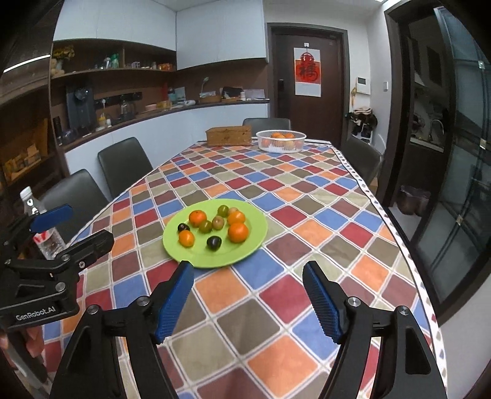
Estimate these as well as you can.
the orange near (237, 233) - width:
0.04 m
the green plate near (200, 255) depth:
0.33 m
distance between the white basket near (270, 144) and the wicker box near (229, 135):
0.27 m
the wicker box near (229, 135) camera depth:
0.99 m
